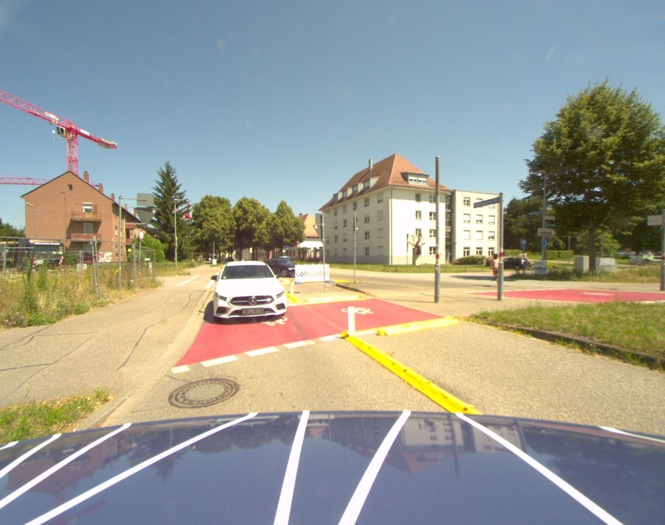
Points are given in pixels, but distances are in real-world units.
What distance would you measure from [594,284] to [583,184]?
6.78 m

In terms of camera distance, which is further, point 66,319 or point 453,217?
point 453,217

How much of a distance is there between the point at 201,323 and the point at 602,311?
10546 mm

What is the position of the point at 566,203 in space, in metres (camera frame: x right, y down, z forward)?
(15.29, -3.87, 21.17)

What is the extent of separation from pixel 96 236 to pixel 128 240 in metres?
10.5

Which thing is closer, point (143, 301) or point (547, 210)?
point (143, 301)

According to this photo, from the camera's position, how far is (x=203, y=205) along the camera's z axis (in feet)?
244

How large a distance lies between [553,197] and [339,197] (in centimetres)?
4099

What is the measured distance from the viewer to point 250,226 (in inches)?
2866

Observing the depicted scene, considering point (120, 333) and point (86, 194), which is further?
point (86, 194)

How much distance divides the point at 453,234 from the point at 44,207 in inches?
2309

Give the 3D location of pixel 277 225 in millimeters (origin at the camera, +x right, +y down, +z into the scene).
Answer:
(-9384, -6174, 48765)

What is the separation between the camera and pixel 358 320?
7.73 meters

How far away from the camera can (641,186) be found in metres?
19.2

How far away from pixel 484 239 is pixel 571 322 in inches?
1986

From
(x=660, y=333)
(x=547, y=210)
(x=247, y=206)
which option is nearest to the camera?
(x=660, y=333)

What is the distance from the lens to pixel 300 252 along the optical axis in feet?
259

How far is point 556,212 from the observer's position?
21662mm

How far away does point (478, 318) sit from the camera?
8.07 metres

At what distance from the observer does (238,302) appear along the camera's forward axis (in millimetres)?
6575

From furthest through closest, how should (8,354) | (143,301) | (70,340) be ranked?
1. (143,301)
2. (70,340)
3. (8,354)

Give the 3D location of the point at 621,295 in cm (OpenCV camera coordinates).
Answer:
(1229, 140, 1396)

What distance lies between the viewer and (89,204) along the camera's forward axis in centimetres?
3721
